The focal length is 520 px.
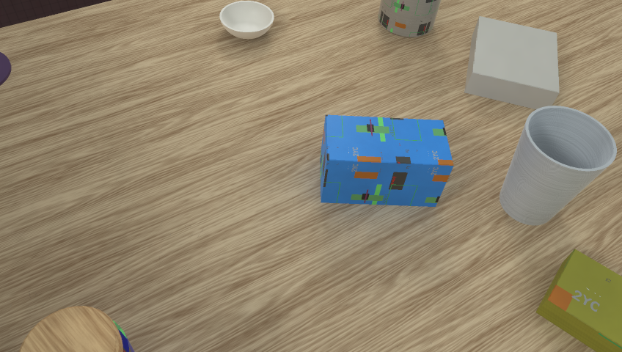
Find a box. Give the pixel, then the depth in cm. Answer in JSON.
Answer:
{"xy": [383, 160], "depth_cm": 53.4}

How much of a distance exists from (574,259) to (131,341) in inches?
17.41

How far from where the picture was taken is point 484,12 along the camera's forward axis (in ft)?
2.82

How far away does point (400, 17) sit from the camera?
0.77m

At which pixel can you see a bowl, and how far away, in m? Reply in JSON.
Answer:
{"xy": [246, 19], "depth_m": 0.790}

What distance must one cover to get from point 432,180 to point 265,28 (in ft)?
1.14

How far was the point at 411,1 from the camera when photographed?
2.444 feet

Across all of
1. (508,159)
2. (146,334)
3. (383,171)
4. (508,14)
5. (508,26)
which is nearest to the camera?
(146,334)

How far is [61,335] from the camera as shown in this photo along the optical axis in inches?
12.90

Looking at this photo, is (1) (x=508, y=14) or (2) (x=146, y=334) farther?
(1) (x=508, y=14)

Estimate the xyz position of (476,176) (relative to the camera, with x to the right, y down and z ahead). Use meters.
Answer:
(0.201, 0.000, 0.630)

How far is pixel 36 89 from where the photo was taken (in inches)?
26.39

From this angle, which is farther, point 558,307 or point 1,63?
point 1,63

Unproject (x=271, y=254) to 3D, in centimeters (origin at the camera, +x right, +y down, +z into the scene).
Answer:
(-4.1, 8.2, 54.1)

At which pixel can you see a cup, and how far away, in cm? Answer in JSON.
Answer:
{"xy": [548, 178], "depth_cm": 51.6}

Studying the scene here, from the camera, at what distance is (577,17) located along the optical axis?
34.18 inches

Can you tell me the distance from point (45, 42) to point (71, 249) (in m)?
0.36

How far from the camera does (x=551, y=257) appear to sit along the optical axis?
1.850 feet

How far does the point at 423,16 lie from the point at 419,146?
30.1 cm

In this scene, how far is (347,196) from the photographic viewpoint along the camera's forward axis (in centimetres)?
57.8
